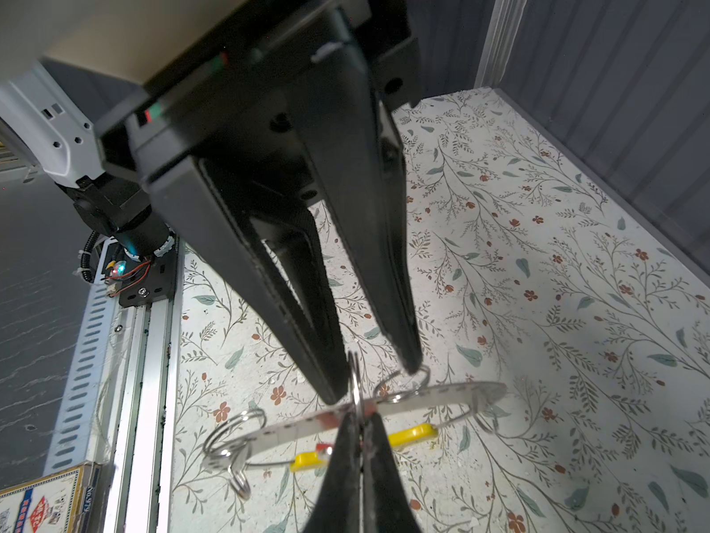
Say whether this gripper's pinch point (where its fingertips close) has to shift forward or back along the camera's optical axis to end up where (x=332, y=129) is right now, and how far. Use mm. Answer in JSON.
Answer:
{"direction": "back", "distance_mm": 24}

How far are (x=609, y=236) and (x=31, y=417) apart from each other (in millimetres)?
795

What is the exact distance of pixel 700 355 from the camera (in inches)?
13.82

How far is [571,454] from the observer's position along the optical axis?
30.6 centimetres

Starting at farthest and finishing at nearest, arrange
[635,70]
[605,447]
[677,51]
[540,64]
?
[540,64], [635,70], [677,51], [605,447]

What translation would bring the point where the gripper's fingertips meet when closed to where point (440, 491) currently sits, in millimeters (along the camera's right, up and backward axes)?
(83, -158, -201)

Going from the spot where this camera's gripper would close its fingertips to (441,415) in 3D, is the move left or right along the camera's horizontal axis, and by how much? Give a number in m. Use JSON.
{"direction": "right", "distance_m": 0.095}

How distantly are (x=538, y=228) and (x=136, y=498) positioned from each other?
60.1cm

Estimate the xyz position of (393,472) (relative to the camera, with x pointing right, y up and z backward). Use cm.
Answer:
(0.9, -4.4, -7.0)

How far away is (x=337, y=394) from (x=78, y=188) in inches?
16.19

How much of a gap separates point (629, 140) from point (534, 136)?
155mm

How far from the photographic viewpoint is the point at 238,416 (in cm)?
33.9

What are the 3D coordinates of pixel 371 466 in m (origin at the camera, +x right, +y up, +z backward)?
(0.004, -0.044, -0.071)

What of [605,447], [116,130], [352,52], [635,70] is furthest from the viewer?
[635,70]

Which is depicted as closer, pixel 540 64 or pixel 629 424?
pixel 629 424

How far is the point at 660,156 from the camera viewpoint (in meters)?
0.453

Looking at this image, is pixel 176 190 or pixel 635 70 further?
pixel 635 70

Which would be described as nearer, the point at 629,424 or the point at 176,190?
the point at 176,190

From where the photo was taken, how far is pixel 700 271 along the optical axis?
1.355 feet

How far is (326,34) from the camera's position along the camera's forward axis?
0.227 feet

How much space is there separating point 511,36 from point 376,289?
844 millimetres

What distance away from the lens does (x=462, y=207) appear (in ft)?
1.644

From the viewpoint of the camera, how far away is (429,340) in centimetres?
37.9

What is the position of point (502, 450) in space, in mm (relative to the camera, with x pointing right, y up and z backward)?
(155, -180, -311)

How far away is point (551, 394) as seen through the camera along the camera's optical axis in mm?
337

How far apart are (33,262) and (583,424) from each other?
30.76 inches

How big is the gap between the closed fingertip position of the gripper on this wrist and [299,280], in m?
0.056
